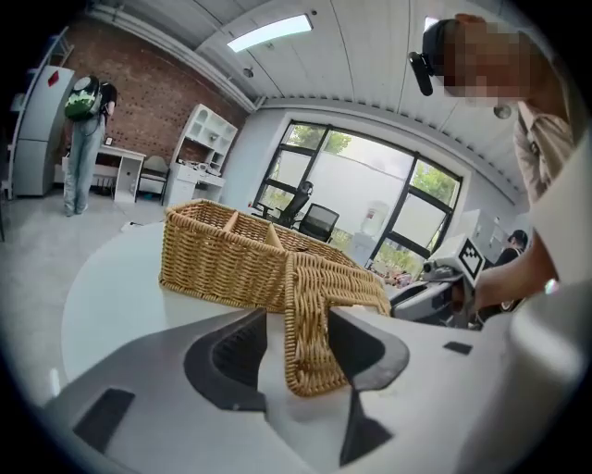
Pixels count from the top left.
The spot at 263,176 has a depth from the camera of 2.76 meters.
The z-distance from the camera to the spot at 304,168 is 2.57 meters.
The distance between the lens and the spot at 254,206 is 2.91 meters.
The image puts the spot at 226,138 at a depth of 2.37 meters.
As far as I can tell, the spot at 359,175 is 2.21 meters from the camera.
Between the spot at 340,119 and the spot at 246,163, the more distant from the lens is the spot at 246,163.
